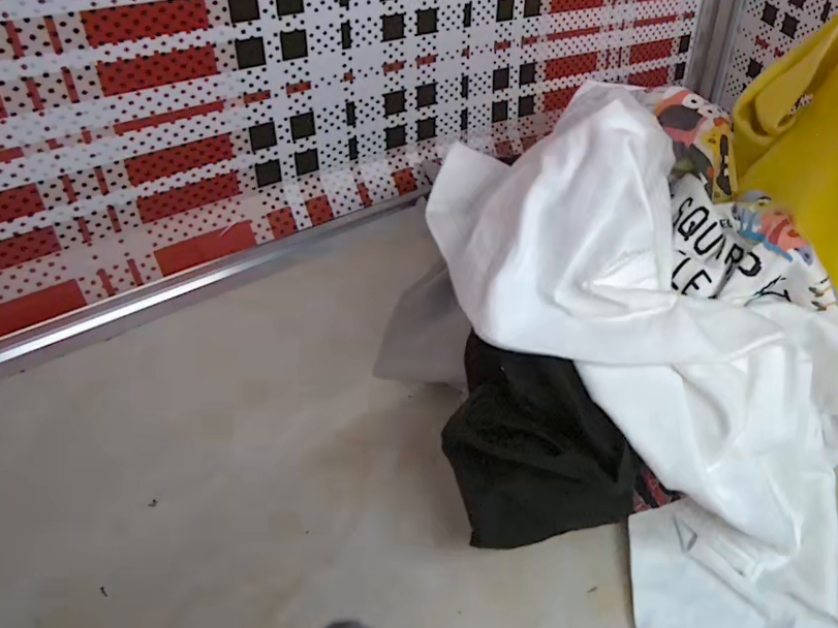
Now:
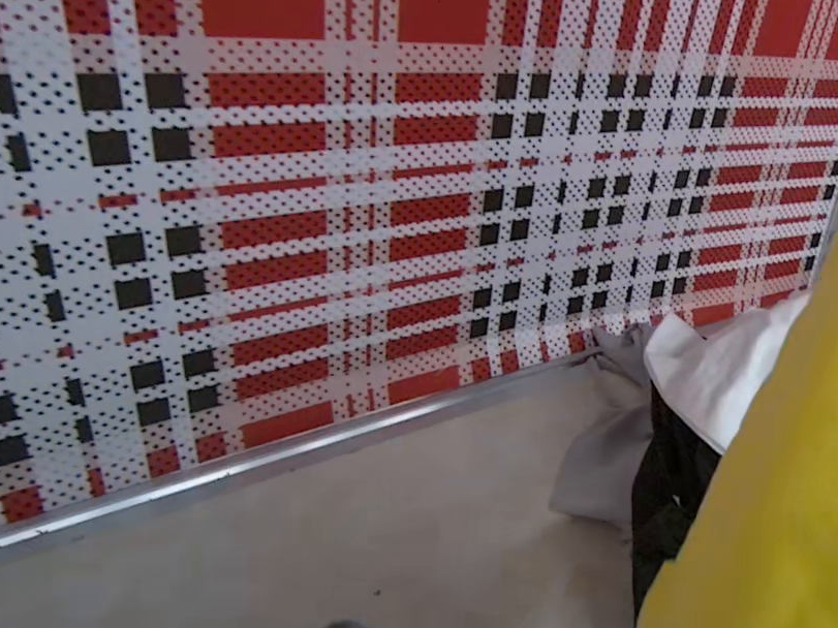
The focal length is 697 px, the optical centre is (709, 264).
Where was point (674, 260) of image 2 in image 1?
[515, 76]
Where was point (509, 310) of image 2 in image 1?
[306, 149]
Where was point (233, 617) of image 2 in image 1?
out of view
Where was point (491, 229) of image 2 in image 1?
[251, 46]
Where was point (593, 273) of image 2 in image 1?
[411, 96]
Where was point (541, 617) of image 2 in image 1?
[367, 499]
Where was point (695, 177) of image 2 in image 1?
out of view
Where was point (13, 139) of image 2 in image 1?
out of view
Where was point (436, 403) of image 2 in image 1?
[226, 268]
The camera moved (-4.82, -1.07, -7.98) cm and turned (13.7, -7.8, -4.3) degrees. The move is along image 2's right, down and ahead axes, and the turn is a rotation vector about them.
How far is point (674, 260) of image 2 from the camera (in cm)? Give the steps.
In image 1: (515, 76)
Lens distortion: small, but non-square pixels can throw off triangulation
Depth ≈ 82.6 cm
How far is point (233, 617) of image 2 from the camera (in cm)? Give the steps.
In image 1: out of view, so can't triangulate
Depth ≈ 44.6 cm
